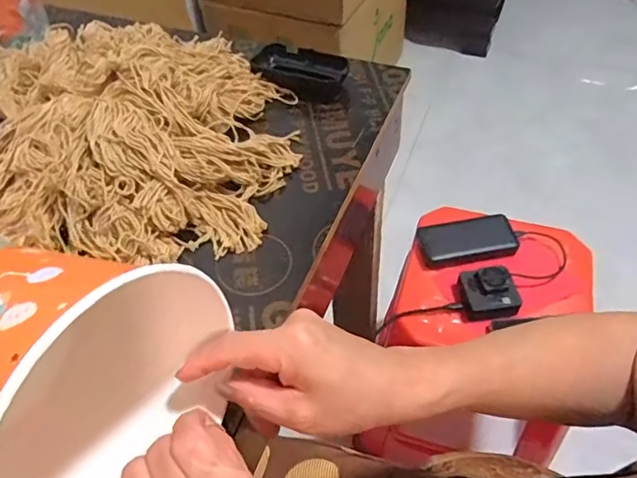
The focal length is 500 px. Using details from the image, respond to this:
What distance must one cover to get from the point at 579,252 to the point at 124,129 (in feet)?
2.379

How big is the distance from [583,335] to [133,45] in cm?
50.0

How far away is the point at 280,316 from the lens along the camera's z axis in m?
0.384

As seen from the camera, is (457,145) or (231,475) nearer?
(231,475)

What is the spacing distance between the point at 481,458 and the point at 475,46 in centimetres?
184.1

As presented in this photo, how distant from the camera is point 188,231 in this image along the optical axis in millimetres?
434

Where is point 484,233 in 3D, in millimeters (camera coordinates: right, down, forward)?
(277, -10, 834)

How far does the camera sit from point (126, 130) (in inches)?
17.28

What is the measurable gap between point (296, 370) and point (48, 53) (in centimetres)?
48.1

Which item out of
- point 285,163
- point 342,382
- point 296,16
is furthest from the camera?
point 296,16

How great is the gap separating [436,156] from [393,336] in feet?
3.335

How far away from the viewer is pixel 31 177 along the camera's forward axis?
0.432 meters

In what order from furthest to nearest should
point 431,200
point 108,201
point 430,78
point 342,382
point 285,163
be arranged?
point 430,78
point 431,200
point 285,163
point 108,201
point 342,382

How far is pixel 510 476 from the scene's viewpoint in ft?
2.019

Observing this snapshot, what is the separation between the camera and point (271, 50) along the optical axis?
0.573 metres

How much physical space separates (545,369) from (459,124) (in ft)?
4.782

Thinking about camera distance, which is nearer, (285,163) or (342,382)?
(342,382)

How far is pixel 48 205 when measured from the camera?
417mm

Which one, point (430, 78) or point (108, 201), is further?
point (430, 78)

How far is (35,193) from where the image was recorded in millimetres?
429

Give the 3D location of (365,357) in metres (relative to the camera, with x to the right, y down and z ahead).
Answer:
(0.028, 0.072, 0.302)

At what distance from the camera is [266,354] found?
0.939 feet

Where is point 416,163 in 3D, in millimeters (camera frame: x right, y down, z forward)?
(317, -244, 1624)
